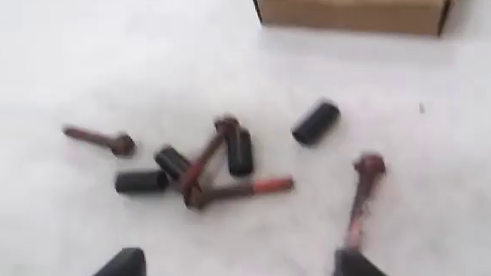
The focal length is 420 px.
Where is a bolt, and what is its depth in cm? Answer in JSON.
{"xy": [120, 143], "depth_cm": 32.4}
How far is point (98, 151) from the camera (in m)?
0.343
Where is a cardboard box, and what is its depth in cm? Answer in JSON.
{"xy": [390, 4], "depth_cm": 31.8}
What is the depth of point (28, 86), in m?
0.414
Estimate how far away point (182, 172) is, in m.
0.290
